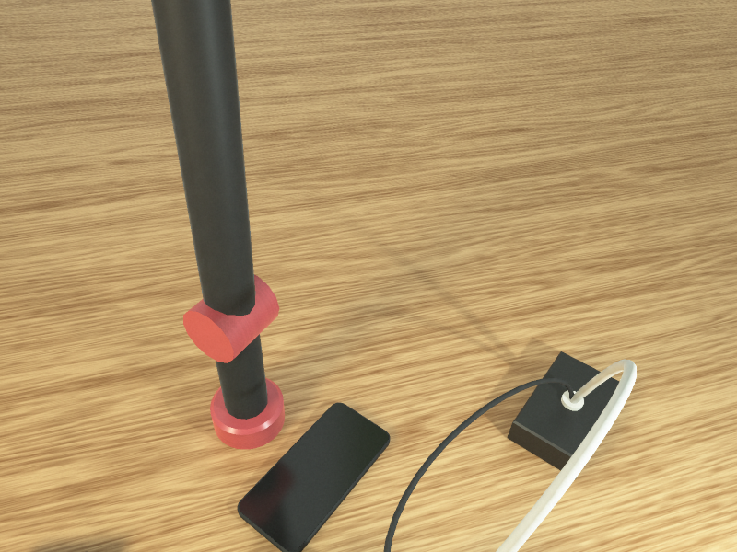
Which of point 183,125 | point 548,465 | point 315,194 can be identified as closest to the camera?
point 183,125

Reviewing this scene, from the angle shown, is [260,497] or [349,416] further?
[349,416]

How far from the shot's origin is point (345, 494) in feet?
1.859

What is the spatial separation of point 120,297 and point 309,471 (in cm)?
36.2

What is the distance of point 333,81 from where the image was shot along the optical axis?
128.1cm

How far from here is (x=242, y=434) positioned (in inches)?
22.97

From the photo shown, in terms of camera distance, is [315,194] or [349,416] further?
[315,194]

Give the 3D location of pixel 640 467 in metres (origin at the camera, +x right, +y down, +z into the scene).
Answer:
(0.284, 0.200, 0.608)

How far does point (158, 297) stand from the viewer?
0.765 meters

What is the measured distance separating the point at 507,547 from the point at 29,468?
48.3 cm

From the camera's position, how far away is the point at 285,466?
23.00 inches

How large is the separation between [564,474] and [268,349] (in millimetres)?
437

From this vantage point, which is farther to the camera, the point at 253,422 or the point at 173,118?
the point at 253,422

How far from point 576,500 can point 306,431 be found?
0.920ft

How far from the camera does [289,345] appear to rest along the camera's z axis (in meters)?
0.713

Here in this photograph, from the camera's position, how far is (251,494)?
56.1 centimetres

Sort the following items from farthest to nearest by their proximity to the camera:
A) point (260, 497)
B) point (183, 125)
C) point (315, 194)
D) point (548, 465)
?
point (315, 194) > point (548, 465) > point (260, 497) > point (183, 125)

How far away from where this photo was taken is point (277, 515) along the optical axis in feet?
1.794

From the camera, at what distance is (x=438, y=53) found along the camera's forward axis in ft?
4.666

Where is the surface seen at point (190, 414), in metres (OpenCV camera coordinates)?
(-0.194, 0.151, 0.635)

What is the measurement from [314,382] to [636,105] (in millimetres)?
990

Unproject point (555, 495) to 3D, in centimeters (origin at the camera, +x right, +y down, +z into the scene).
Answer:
(10.8, 12.7, 33.7)

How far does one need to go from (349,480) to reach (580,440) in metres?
0.237
